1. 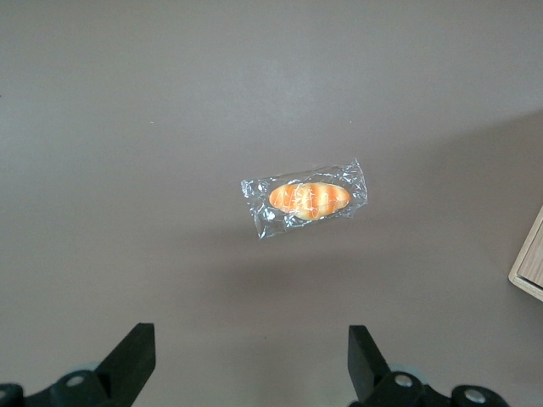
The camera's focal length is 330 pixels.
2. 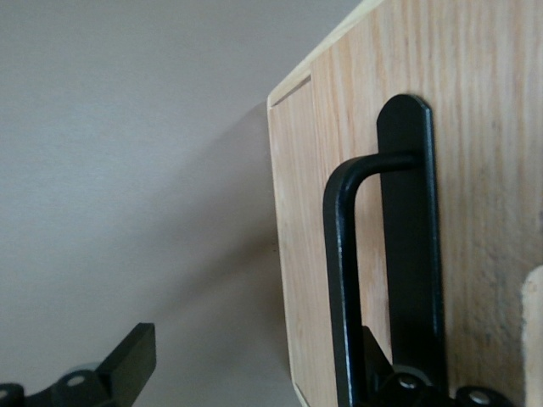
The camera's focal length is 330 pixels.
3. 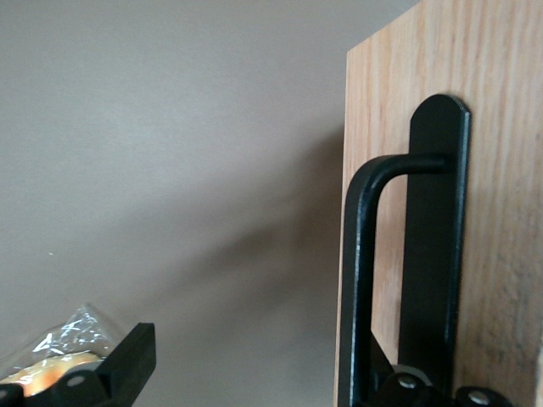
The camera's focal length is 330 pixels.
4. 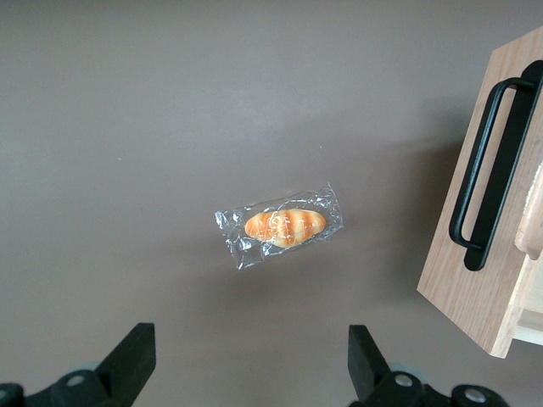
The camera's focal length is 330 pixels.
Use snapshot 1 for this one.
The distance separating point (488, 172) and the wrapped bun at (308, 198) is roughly 30.4cm.
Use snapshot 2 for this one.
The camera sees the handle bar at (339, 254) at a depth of 11.1cm.
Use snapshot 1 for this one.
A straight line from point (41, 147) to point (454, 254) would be 72.5cm long.
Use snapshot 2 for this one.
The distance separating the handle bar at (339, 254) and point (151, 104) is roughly 28.1cm.
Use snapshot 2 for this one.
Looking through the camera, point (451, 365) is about 11.6cm away.
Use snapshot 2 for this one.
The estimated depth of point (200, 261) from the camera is 34.7cm.
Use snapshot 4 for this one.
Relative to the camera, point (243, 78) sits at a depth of 52.2cm.
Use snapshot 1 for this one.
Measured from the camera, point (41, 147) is 54.9cm away.
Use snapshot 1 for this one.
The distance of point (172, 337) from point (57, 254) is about 25.0cm.
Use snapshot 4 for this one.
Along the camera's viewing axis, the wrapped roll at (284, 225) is 52.3cm out.
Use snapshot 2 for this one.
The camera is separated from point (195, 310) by 35.0cm.
